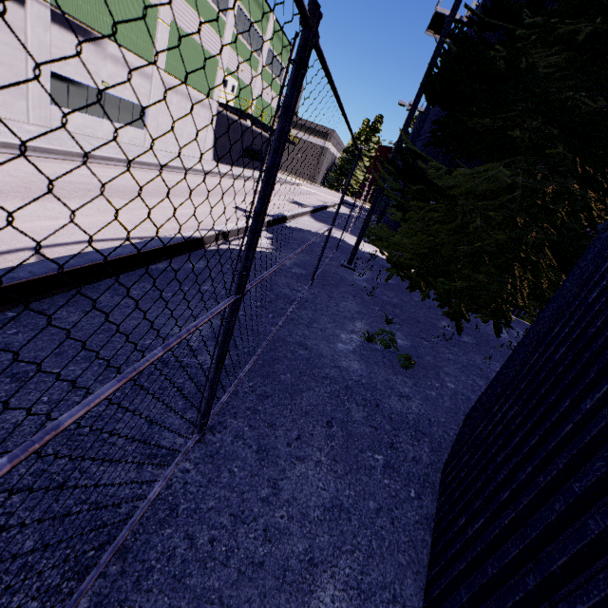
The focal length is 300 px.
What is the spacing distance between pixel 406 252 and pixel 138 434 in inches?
264

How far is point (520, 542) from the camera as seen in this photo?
1.60 m

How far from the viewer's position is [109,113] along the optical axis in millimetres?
18641

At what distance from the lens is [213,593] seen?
6.12 feet

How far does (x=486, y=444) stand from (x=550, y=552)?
50.6 inches

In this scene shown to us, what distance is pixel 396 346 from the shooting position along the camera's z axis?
19.5 feet

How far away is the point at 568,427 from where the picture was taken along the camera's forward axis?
5.54ft

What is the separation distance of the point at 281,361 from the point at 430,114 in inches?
739

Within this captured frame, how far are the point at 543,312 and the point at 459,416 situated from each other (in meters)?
1.88

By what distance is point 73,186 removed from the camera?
8586 millimetres

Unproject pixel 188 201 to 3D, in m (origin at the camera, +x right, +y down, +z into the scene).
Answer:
(-4.43, -3.92, 11.66)

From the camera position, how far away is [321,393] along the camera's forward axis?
12.8ft

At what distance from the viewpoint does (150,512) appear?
2.13 meters

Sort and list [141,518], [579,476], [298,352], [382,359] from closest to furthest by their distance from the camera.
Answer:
[579,476], [141,518], [298,352], [382,359]

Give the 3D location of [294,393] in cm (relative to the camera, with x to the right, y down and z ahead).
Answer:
(-11, 110, 374)

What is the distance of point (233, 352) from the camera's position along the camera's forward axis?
13.3 feet

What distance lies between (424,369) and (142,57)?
2445 centimetres

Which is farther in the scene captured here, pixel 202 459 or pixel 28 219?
pixel 28 219

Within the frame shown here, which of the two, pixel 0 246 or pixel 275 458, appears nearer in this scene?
pixel 275 458

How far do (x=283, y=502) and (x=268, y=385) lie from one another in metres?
1.39

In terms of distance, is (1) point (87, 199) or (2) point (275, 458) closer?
(2) point (275, 458)

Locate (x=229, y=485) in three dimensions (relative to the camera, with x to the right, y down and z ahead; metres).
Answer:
(-0.61, 1.48, 2.48)

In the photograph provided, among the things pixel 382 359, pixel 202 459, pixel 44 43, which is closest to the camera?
pixel 202 459
